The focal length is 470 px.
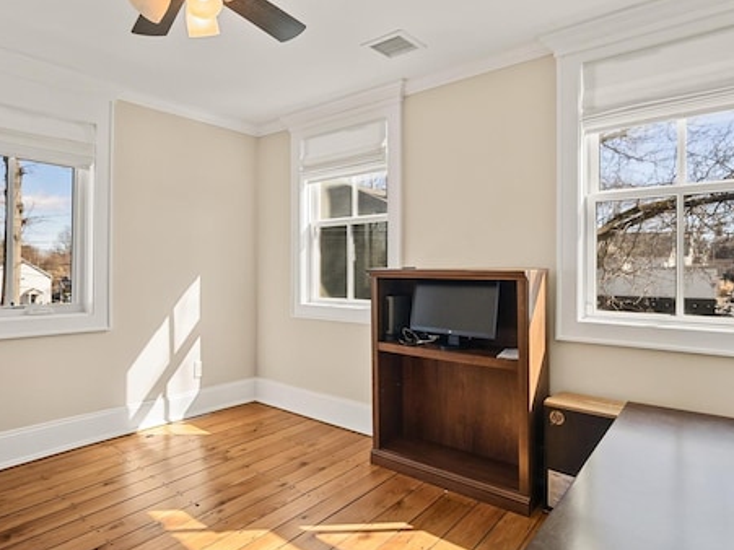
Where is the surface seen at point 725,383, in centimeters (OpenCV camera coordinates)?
(168, 51, 232)

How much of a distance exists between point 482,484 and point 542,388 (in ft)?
2.07

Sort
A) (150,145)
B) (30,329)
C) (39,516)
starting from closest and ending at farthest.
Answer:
(39,516)
(30,329)
(150,145)

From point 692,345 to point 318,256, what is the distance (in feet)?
9.07

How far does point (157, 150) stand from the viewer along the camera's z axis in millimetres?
3743

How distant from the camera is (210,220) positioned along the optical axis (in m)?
4.15

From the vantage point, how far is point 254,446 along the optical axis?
337cm

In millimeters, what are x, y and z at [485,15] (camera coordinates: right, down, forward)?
(632, -1396, 2555)

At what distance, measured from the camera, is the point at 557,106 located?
2.77 meters

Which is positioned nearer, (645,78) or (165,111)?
(645,78)

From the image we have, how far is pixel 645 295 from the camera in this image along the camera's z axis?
2.62 meters

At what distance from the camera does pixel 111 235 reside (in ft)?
11.3

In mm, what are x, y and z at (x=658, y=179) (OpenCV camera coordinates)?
(1533, -506, 2577)

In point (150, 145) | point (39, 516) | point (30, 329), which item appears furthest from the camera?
point (150, 145)

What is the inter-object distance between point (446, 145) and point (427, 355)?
4.66 ft

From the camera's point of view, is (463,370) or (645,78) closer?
(645,78)

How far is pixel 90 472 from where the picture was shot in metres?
2.91

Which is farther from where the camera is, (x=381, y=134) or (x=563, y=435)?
(x=381, y=134)

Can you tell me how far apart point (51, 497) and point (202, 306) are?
1820mm

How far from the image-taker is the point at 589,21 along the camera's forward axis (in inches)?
102

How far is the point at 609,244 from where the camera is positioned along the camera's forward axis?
2.73 meters

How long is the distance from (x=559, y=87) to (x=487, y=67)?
50 cm

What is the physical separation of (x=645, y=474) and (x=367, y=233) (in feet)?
8.81
